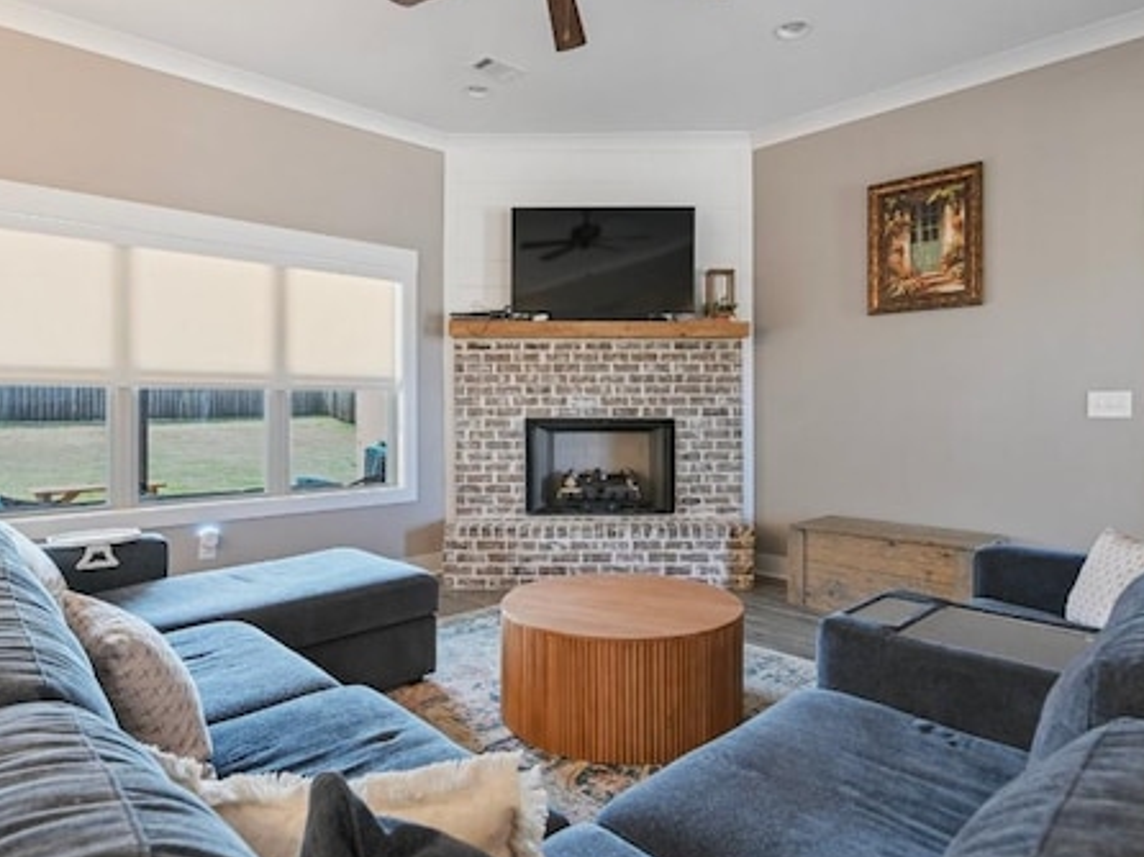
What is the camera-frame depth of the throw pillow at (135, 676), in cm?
138.0
